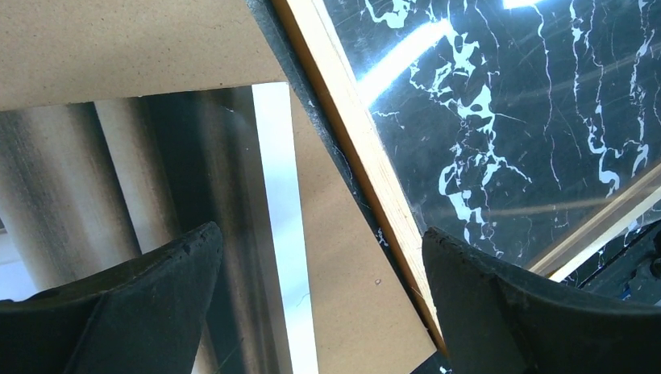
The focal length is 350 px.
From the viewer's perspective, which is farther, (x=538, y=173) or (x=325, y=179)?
(x=538, y=173)

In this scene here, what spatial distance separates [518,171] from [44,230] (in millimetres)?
286

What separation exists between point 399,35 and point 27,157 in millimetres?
180

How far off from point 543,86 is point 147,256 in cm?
26.2

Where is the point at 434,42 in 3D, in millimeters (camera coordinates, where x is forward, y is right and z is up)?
(197, 59, 82)

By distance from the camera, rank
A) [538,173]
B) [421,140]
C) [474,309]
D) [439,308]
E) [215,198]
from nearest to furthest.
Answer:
[474,309] < [439,308] < [215,198] < [421,140] < [538,173]

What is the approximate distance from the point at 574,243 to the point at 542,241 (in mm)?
29

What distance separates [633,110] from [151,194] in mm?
366

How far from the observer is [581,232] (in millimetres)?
304

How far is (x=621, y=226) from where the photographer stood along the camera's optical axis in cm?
30.3

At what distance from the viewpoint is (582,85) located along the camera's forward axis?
0.257 meters

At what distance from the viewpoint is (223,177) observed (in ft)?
0.553

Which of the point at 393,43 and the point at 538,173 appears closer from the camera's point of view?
the point at 393,43

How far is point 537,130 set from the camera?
0.252 metres

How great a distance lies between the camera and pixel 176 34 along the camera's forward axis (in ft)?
0.468

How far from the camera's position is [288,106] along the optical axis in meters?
0.169

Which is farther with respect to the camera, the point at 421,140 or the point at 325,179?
the point at 421,140

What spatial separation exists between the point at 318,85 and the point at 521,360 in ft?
0.443

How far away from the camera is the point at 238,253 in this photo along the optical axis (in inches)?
7.25

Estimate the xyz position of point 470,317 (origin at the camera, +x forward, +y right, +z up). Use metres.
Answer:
(0.099, 0.040, -0.038)

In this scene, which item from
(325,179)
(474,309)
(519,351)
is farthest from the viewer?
(325,179)

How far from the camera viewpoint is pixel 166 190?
16.0cm

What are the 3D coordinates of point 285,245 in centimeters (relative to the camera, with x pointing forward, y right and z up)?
(19.4, -2.5, -3.3)
